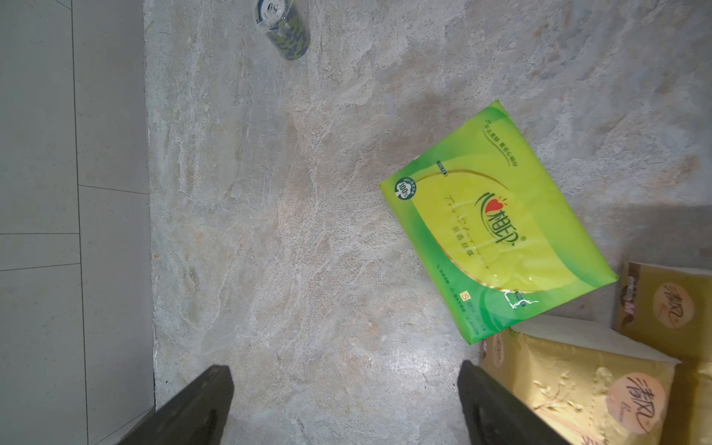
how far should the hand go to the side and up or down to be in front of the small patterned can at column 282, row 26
Left 2.4 in and up 5.7 in.
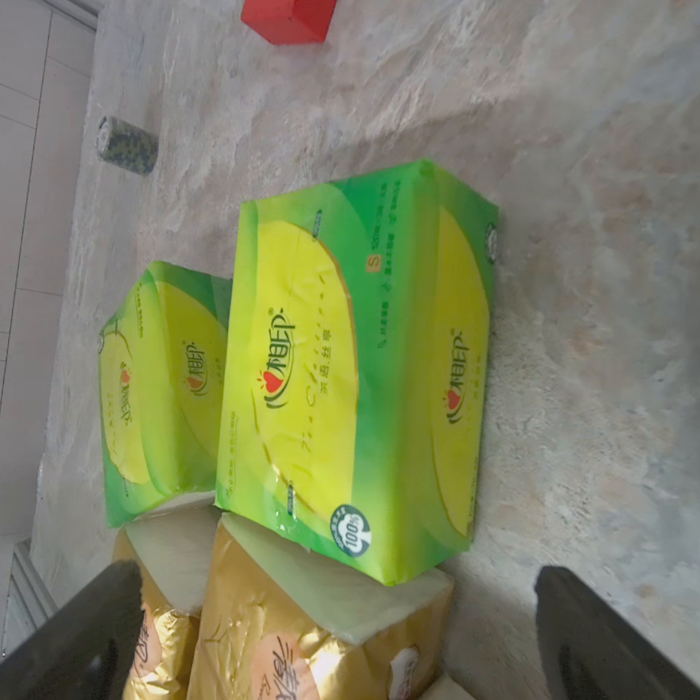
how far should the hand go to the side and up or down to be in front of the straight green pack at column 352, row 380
Right 0.2 in and up 0.2 in.
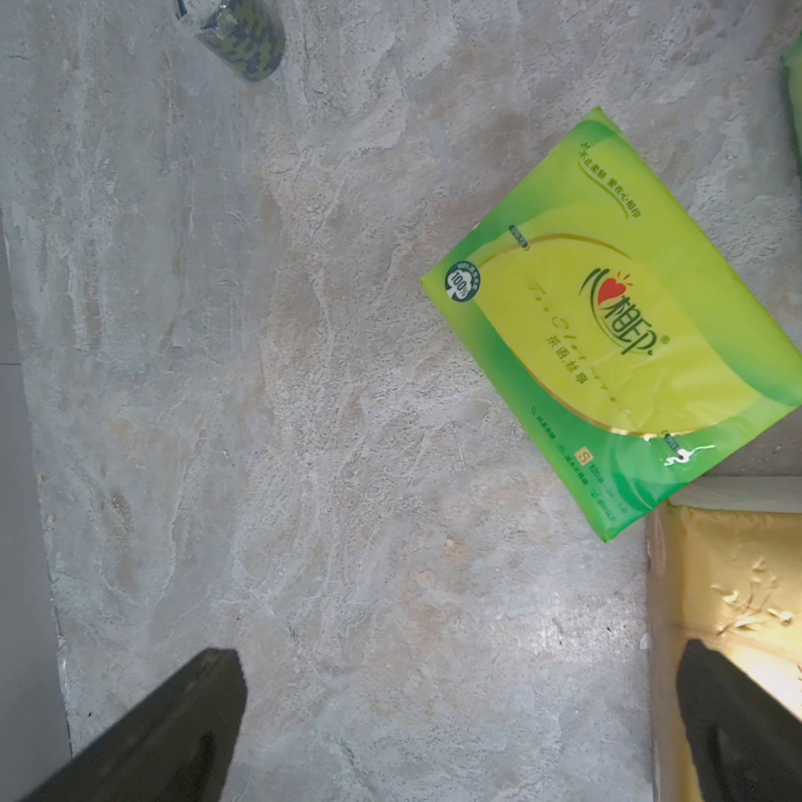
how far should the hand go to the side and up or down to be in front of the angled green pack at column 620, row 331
Right 2.3 in and up 1.0 in.
